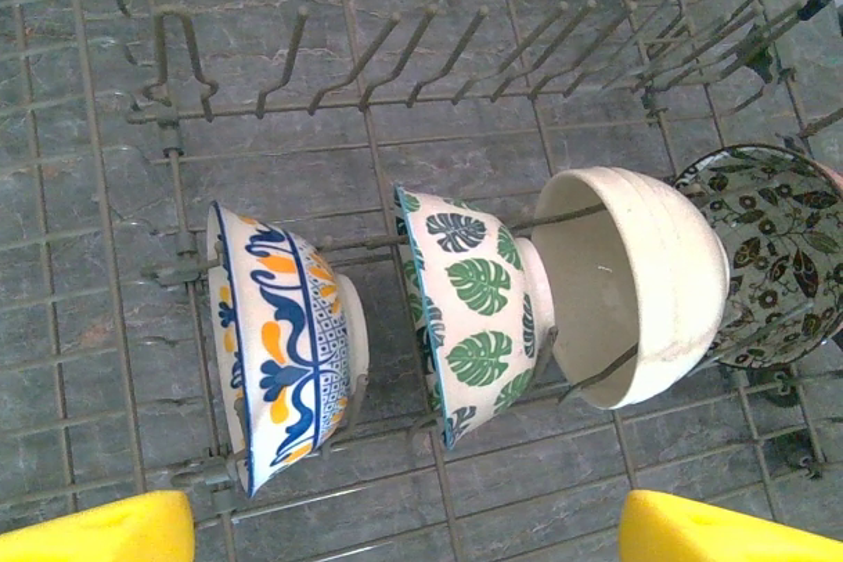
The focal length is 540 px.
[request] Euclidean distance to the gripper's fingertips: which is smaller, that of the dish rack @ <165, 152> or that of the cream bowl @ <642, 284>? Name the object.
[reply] the cream bowl
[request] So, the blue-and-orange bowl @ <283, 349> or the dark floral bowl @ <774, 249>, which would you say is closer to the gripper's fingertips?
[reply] the blue-and-orange bowl
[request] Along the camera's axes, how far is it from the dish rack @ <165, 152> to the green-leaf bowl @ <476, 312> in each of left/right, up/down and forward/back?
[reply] 0.153 m to the right, 0.084 m down, 0.084 m back
